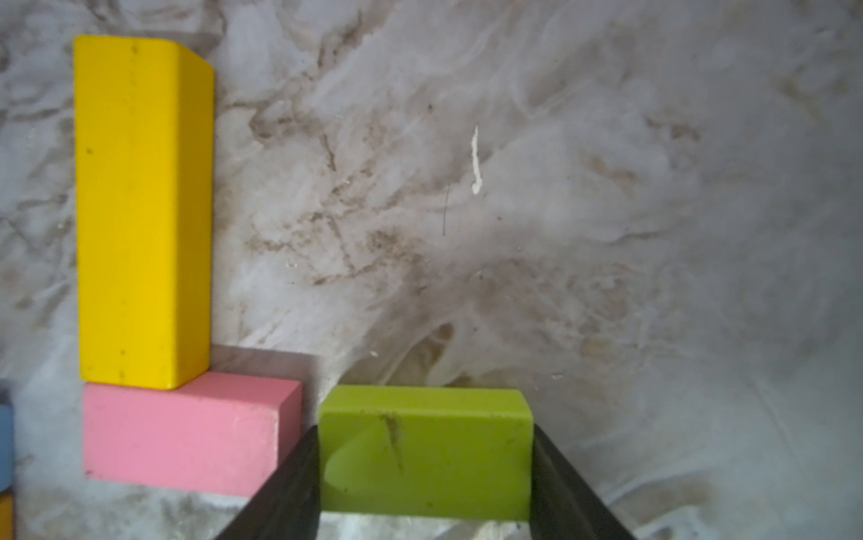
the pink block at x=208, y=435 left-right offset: Left 64 millimetres.
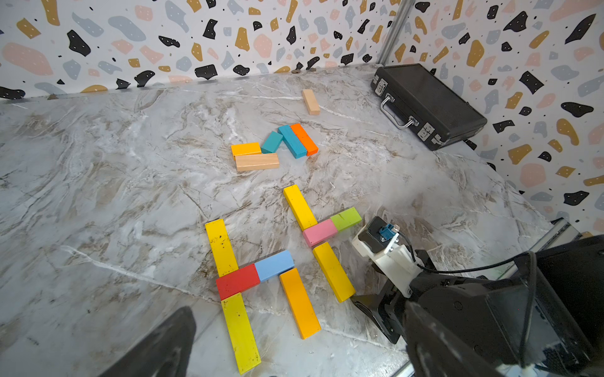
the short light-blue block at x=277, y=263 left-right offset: Left 33 millimetres.
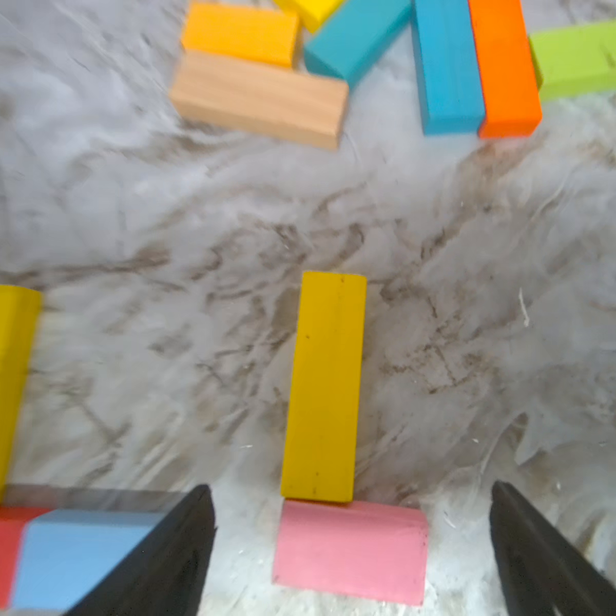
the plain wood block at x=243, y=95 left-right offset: Left 58 millimetres.
